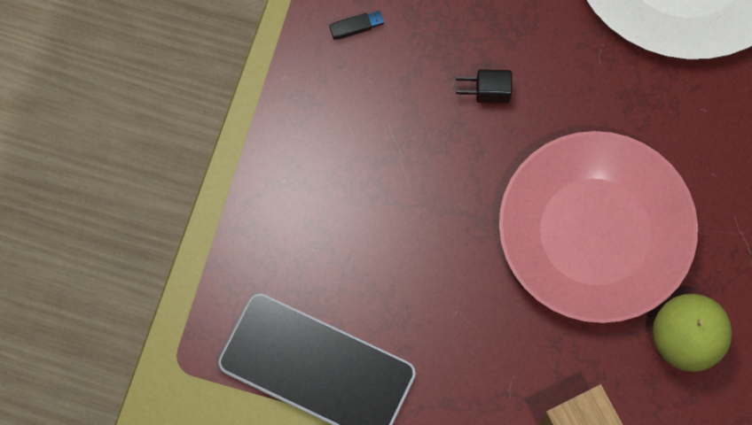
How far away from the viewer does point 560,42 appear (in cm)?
157.1

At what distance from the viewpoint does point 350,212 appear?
1.53 meters

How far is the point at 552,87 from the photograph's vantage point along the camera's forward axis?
5.117ft

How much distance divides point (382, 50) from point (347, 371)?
0.29m

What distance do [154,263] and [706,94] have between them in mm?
852

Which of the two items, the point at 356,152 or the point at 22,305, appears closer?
the point at 356,152

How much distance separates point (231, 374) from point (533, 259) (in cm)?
27.5

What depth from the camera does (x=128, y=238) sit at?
218.2 centimetres

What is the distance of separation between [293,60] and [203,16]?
725mm

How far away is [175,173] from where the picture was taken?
7.235ft

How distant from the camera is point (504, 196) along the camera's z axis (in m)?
1.51

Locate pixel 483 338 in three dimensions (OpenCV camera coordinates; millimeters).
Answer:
(92, 108, 1497)

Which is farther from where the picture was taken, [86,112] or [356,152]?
[86,112]

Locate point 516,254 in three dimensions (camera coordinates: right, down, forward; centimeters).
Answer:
(12.0, 3.6, 149.8)

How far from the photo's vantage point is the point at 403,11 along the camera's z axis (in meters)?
1.58

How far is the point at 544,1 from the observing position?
1.58 metres
